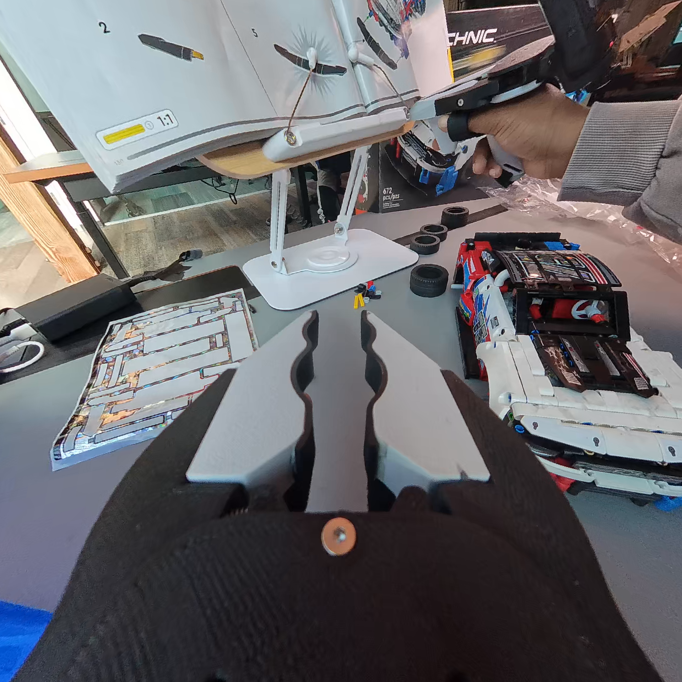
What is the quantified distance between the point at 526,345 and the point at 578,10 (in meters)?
0.257

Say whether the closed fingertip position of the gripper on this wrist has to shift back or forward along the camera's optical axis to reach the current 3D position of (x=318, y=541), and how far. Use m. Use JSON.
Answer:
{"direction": "back", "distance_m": 0.103}

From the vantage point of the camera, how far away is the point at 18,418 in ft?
0.804

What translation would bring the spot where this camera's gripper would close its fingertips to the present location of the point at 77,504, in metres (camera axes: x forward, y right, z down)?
(0.036, -0.173, 0.122)

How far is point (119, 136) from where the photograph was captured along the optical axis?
0.174 metres

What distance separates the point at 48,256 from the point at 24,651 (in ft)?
8.383

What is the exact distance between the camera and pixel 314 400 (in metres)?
0.238

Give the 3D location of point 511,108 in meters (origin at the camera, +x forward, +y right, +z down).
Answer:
(0.275, 0.164, -0.223)

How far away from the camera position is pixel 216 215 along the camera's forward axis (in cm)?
295.7

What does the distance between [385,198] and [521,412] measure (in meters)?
0.500

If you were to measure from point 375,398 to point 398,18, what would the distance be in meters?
0.428

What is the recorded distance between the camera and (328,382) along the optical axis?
0.823 ft

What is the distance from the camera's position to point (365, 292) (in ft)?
1.144

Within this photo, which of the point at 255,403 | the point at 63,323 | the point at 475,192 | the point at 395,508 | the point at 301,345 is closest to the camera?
the point at 395,508

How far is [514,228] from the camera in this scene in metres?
0.464

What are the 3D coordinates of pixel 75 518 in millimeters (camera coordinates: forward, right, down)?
(182, -169, 113)

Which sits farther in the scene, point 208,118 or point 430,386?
point 208,118

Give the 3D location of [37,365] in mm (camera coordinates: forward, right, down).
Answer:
(299, -317, 25)

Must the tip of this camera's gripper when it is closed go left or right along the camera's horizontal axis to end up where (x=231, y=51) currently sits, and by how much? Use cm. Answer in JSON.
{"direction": "left", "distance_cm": 7.9}

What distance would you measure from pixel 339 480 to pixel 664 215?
1.120 ft

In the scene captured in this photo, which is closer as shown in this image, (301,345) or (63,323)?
(301,345)

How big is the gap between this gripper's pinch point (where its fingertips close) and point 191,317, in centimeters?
25.7

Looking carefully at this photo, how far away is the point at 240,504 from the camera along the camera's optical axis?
6.3 cm

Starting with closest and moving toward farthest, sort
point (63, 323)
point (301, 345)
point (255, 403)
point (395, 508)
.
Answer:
point (395, 508) < point (255, 403) < point (301, 345) < point (63, 323)

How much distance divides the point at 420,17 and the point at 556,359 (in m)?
0.487

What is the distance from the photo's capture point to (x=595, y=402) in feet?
0.532

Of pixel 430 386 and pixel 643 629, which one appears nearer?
pixel 430 386
